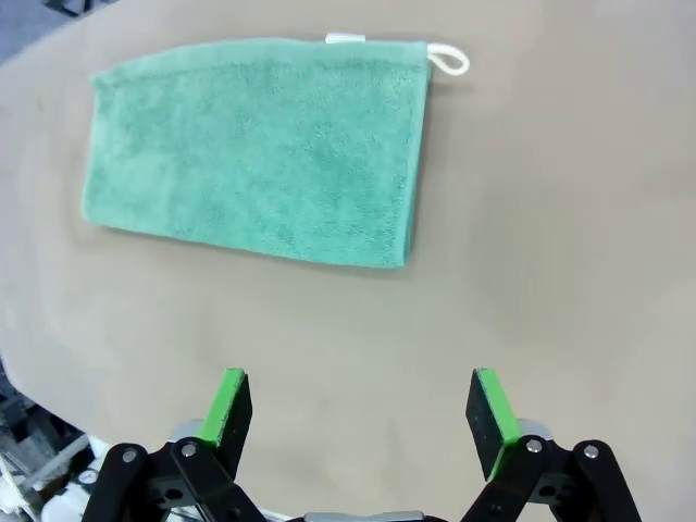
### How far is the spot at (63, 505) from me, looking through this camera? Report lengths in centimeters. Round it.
47 cm

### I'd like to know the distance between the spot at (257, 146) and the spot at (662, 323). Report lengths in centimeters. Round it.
37 cm

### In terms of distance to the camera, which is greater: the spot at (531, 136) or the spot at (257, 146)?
The spot at (257, 146)

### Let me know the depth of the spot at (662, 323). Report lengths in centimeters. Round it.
25 cm

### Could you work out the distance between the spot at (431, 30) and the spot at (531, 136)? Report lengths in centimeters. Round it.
11 cm

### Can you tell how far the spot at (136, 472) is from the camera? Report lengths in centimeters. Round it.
8 cm

